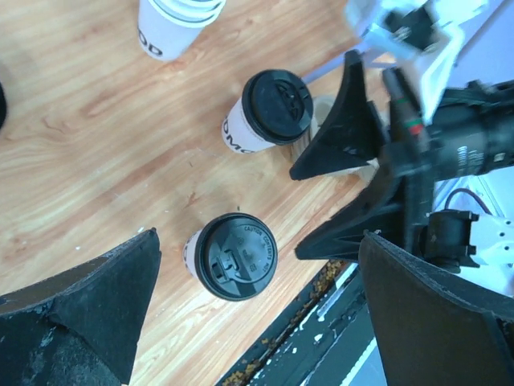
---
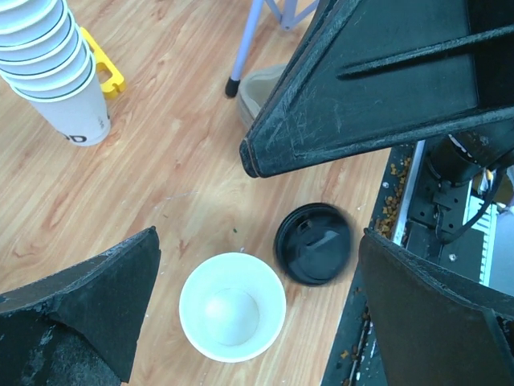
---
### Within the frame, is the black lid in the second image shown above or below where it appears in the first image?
Below.

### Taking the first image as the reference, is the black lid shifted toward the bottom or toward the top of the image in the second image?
Toward the bottom.

